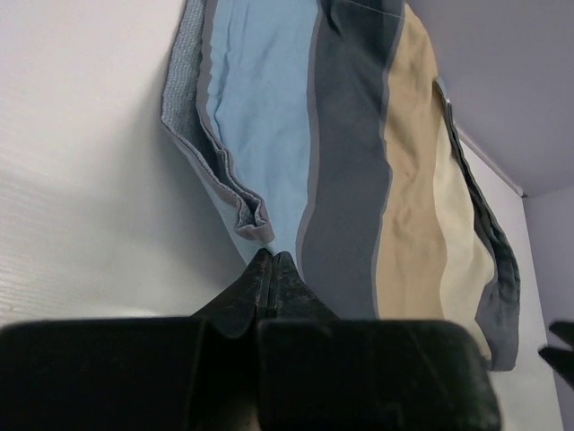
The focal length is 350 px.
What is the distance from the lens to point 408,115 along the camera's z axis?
0.402 m

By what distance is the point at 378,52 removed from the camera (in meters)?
0.389

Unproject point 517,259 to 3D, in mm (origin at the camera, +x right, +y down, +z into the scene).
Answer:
(414, 71, 629)

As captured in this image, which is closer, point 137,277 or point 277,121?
point 137,277

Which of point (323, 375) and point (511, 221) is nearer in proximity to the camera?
point (323, 375)

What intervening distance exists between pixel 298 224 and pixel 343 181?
76mm

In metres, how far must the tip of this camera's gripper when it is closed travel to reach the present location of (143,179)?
0.111

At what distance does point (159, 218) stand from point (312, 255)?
4.92 inches

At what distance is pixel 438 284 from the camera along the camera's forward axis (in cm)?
38.8

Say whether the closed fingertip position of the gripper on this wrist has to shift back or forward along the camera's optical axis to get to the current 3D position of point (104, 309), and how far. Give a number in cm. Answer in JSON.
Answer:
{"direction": "forward", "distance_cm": 2.9}

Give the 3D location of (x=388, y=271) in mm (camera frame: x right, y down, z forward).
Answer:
(96, 49, 340)

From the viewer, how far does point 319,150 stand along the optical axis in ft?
1.044

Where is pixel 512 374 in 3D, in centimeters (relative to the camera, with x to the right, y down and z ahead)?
(31.5, 21.7, 49.0)

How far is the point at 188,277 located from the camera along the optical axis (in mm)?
212

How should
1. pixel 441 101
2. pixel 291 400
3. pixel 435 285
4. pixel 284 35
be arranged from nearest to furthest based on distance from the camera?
pixel 291 400 → pixel 284 35 → pixel 435 285 → pixel 441 101

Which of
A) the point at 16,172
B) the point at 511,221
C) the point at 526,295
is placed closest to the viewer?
the point at 16,172

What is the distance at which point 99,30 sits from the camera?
0.732 ft

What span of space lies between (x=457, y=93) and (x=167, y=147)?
1.616ft

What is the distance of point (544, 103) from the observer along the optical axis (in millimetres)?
544

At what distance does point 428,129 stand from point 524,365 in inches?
15.36

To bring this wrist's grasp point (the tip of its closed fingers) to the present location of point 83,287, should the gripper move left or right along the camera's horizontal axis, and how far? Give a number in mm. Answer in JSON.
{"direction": "left", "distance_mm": 98}

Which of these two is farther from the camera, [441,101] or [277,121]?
[441,101]

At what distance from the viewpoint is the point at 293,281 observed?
0.356 feet

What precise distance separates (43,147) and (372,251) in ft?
0.864

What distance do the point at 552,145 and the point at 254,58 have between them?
608 millimetres

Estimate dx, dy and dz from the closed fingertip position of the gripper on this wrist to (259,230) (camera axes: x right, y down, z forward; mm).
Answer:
(-8, -12, 11)

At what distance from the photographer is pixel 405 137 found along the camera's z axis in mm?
398
